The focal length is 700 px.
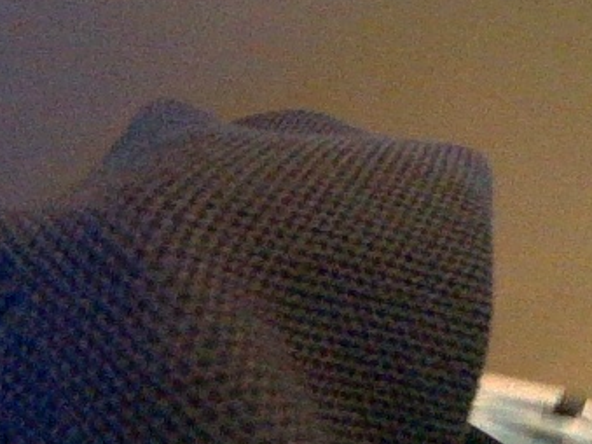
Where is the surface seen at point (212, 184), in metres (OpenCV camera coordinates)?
(-0.008, -0.003, 0.064)

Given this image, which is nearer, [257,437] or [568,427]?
[257,437]

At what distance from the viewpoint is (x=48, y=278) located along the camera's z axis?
6.1 centimetres

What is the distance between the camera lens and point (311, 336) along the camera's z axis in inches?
2.51

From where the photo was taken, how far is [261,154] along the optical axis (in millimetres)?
68

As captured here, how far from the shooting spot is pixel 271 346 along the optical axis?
2.41 inches

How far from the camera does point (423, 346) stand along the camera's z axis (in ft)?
0.22

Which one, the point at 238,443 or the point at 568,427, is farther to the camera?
the point at 568,427

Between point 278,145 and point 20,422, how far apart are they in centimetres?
3.6

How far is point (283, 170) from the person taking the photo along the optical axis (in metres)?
0.07

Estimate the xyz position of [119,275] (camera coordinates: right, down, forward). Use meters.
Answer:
(-0.015, 0.005, 0.059)

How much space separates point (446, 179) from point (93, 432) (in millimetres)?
42

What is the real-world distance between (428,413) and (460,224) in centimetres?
1.9

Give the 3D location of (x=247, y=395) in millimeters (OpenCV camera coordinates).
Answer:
(-4, 15, 58)

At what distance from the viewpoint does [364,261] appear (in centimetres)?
6.6

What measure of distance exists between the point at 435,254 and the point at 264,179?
1.8cm

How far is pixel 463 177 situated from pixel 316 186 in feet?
0.05

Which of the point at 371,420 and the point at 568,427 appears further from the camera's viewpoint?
the point at 568,427

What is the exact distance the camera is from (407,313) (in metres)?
0.07

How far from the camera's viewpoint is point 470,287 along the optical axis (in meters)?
0.07
